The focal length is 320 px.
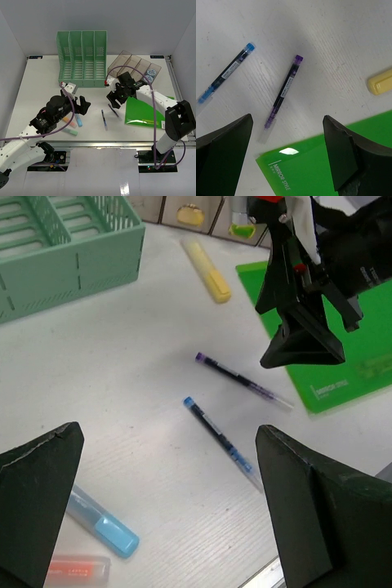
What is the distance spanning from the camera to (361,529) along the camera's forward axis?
6.5 cm

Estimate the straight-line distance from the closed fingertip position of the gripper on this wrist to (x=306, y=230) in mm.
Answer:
179

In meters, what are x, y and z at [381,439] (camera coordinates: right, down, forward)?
(0.251, 0.065, 0.443)

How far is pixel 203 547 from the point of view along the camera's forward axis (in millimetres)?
332

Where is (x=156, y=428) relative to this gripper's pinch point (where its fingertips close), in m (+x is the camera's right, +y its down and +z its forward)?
(-0.032, 0.023, 0.216)

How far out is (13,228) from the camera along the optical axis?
0.41 m

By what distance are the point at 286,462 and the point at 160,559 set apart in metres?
0.26

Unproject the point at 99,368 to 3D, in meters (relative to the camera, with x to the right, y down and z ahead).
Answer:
(-0.114, -0.028, 0.373)

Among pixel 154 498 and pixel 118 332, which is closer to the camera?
pixel 154 498

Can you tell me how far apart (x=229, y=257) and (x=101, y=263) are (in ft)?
0.69

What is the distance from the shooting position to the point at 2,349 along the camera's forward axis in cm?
35.0

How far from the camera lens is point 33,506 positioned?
0.10m

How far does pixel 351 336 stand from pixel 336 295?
28.0cm

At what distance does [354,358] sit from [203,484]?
295 millimetres

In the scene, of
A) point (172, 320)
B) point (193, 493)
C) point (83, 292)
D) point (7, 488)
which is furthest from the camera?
point (172, 320)

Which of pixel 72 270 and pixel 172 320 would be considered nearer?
pixel 72 270

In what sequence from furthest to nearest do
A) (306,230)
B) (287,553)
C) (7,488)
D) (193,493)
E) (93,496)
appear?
(193,493), (93,496), (306,230), (287,553), (7,488)

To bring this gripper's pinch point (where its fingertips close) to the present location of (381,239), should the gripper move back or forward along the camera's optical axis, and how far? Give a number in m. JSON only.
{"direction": "forward", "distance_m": 0.076}

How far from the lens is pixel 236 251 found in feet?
1.65

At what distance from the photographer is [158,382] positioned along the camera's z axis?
0.39 metres

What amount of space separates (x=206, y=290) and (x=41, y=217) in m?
0.23

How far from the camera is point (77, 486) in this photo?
31.9 cm

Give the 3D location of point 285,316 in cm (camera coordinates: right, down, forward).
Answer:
(6.7, -5.7, 24.4)

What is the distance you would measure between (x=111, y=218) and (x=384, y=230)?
1.067 feet

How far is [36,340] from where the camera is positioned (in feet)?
1.20

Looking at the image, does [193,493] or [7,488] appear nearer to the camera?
[7,488]

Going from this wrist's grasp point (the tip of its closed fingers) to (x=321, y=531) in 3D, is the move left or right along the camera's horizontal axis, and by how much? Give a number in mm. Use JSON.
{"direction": "right", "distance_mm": 45}
